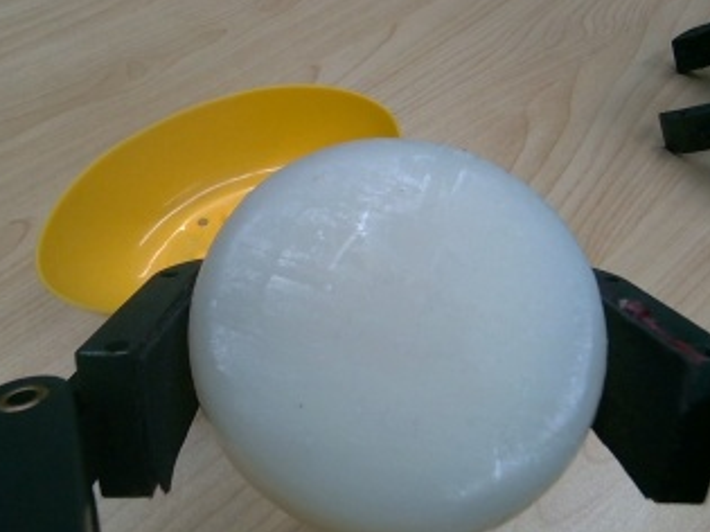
camera range to the surface at [546, 179]	24.7 cm
distance from the surface at [400, 355] to the surface at [557, 156]	22.6 cm
camera-to-surface at [57, 368] distance	17.4 cm
estimated depth of the surface at [400, 355]	6.4 cm
